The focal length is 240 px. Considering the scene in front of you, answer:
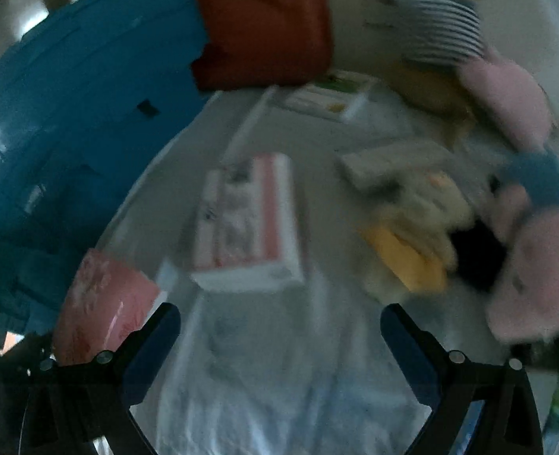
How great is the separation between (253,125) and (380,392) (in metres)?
0.363

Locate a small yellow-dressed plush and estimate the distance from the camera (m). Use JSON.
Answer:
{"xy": [408, 241], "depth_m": 0.157}

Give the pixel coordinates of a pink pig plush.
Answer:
[542, 272]

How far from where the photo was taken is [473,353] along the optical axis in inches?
5.22

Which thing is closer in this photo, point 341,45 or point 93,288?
point 93,288

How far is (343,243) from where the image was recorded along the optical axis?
0.215m

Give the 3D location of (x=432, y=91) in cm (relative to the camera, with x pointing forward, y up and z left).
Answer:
(25.3, 19.5, -21.6)

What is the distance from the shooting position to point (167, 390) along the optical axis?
170mm

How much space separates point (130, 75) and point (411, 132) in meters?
0.375

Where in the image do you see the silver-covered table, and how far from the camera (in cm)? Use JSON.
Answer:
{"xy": [247, 418], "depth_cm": 15.0}

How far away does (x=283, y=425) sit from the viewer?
0.143 m

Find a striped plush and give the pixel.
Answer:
(439, 32)

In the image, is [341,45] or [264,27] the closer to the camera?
[264,27]

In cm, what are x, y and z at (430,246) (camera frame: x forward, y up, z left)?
(15.2, -1.3, -11.0)

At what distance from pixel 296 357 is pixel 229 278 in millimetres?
82

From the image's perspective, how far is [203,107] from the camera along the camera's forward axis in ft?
1.375

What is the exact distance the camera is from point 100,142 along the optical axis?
0.220 metres

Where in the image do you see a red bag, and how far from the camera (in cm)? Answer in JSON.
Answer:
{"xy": [262, 28], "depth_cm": 28.5}

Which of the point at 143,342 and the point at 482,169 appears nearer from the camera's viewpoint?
the point at 143,342

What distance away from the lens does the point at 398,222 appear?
0.163 meters

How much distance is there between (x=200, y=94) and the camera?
436 mm

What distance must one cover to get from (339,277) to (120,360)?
0.573 feet

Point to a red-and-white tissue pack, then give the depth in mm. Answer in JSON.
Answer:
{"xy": [247, 229], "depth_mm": 187}
